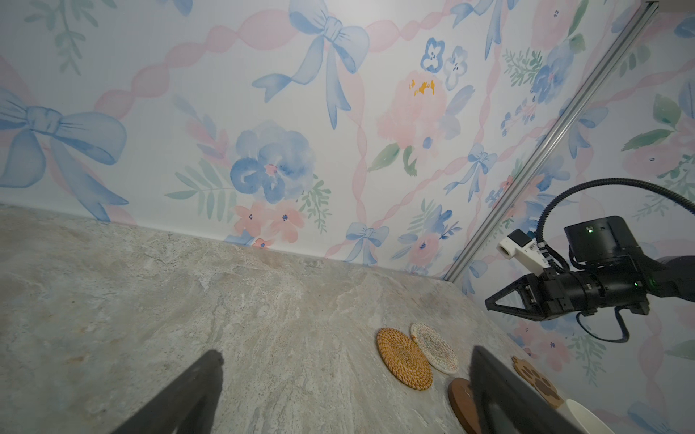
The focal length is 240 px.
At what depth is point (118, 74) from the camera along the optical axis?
29.7 cm

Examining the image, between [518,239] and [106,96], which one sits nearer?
[106,96]

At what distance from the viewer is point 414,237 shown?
751mm

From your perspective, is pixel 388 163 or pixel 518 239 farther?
pixel 388 163

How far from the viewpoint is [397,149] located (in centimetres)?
56.2

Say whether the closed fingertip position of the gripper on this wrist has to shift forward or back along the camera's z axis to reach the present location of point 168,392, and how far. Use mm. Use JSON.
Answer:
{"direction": "back", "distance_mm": 22}

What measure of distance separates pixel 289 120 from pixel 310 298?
289mm

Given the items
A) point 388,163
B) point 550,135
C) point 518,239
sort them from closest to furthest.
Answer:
point 518,239
point 388,163
point 550,135

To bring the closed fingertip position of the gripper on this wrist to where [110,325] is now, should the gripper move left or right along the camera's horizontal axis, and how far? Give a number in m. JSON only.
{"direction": "left", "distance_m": 0.224}

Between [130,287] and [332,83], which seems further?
[332,83]

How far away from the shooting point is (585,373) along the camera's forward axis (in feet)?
2.154

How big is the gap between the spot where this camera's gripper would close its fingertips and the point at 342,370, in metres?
0.272

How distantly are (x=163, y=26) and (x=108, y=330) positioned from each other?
326 mm

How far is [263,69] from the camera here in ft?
1.201

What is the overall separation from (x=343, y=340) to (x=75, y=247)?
0.358 metres

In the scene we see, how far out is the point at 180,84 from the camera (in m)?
0.329

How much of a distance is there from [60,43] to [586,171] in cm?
114.5

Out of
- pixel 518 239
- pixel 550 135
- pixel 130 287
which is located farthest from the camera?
pixel 550 135

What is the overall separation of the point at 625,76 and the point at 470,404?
0.967 m

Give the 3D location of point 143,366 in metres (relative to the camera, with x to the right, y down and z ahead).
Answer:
(-0.181, 0.122, 0.222)

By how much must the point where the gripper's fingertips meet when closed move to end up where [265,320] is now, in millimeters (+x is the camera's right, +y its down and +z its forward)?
(-105, 75, 242)

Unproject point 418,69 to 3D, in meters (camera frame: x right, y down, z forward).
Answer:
(0.155, -0.288, 0.490)

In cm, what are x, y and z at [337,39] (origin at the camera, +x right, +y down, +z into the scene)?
(-0.7, -27.8, 39.5)

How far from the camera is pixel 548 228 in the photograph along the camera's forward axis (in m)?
0.777

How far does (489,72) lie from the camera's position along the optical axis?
0.580 m

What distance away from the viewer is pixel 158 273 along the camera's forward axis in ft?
1.019

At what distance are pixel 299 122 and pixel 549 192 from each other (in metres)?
0.840
